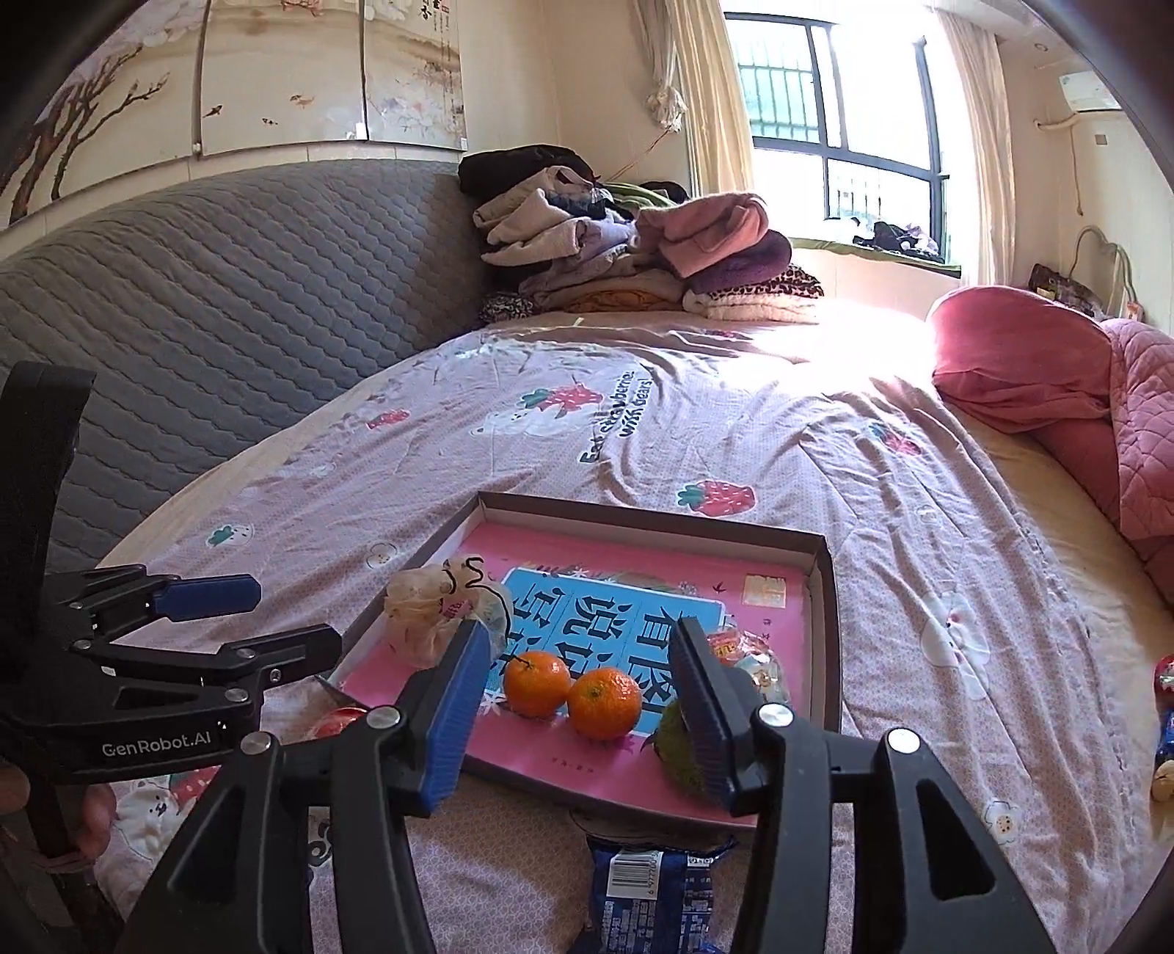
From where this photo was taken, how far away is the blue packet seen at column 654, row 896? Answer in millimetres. about 132 mm
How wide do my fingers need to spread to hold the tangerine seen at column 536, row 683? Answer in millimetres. about 38 mm
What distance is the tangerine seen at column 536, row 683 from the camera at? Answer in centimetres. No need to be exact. about 23 cm
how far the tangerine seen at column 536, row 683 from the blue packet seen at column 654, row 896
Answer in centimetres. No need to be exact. about 13 cm
